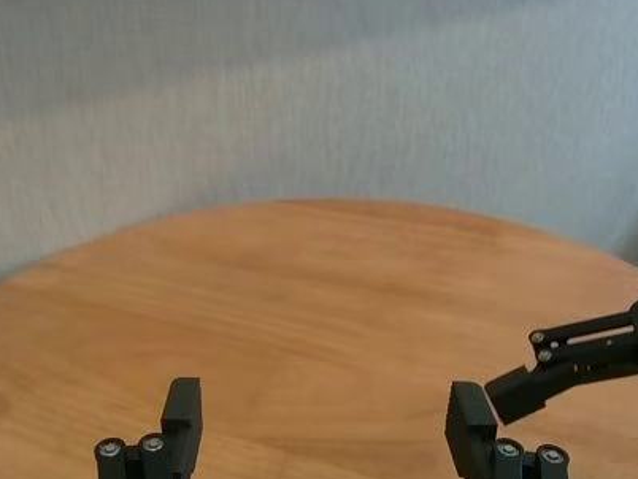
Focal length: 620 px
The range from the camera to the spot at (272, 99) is 604 millimetres.
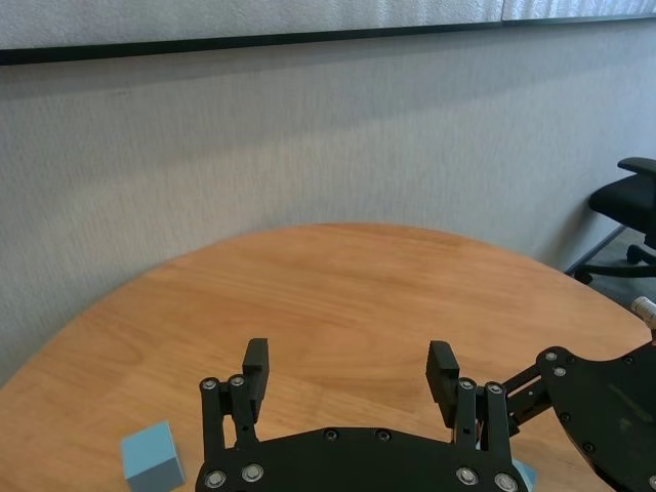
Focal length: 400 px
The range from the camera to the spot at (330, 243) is 539 millimetres.
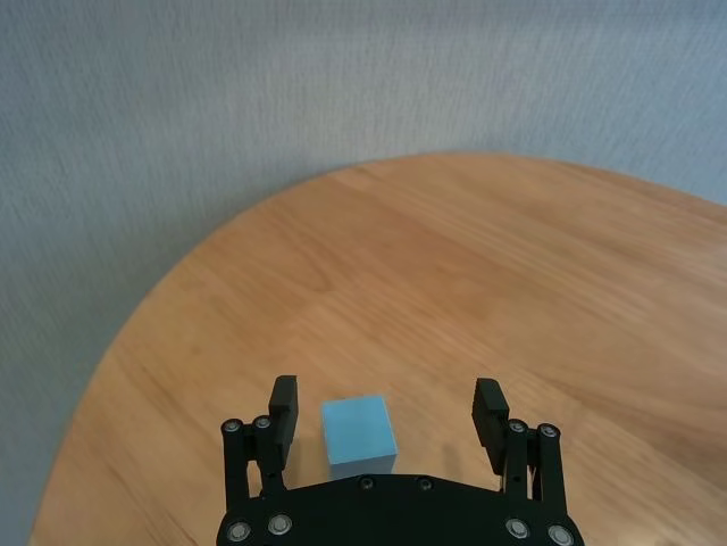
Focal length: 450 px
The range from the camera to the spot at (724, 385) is 270 millimetres.
